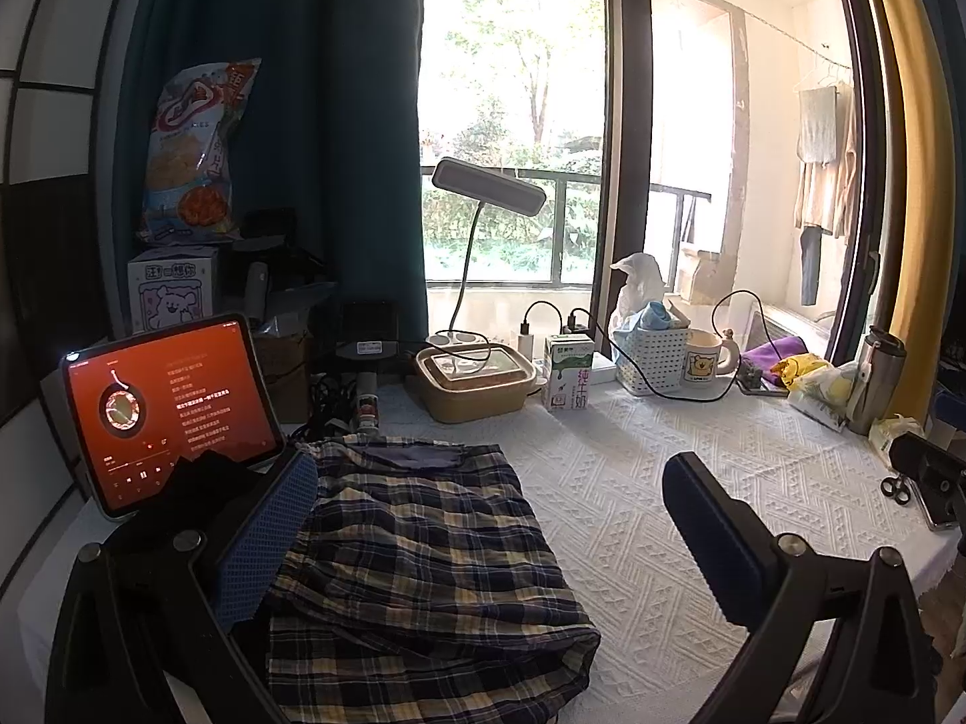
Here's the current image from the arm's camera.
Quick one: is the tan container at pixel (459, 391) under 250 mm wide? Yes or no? yes
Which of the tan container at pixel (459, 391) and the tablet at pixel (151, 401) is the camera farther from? the tan container
